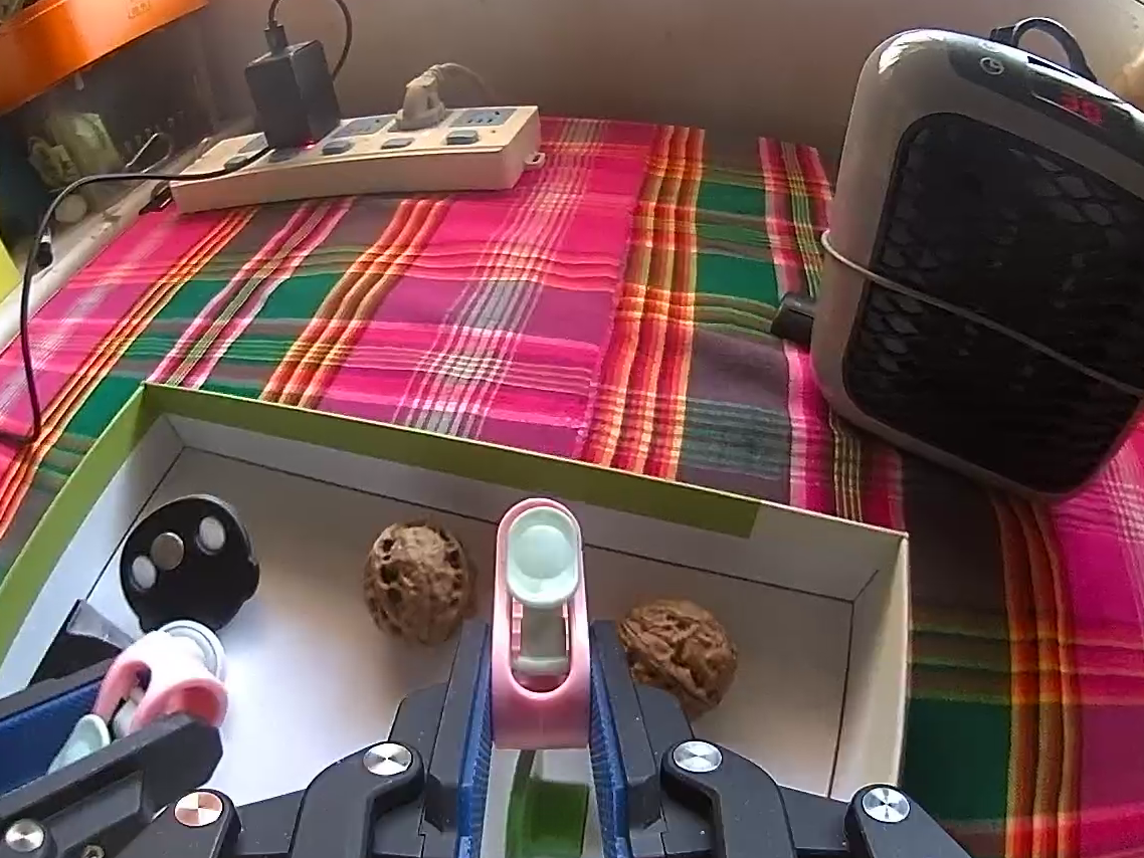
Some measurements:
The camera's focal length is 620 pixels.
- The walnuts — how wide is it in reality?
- It measures about 2.7 centimetres.
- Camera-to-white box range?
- Around 12.9 centimetres.
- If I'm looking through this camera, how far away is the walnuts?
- The walnuts sit about 14.1 centimetres away.
